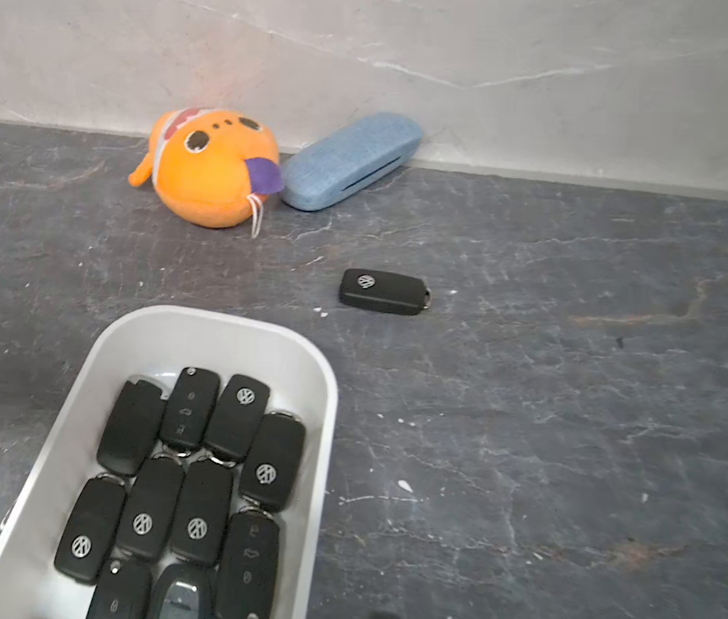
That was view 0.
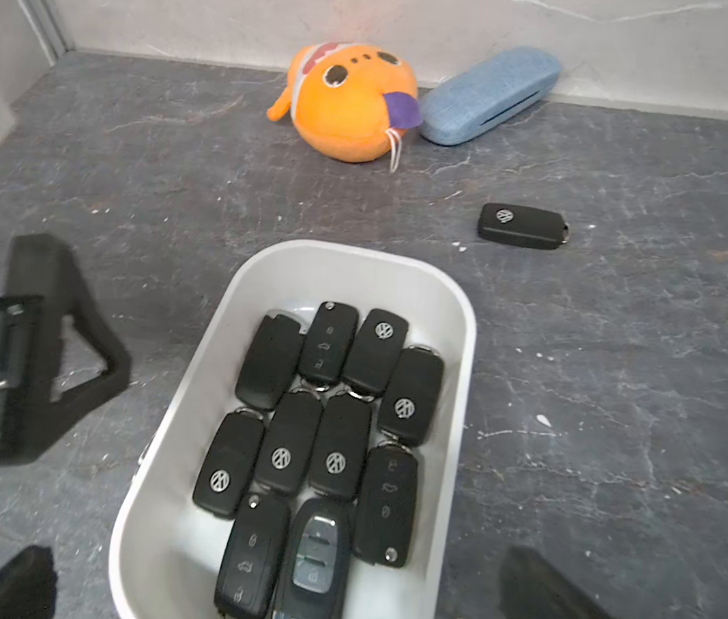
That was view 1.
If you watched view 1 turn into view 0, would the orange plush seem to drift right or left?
left
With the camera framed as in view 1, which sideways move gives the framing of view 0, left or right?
right
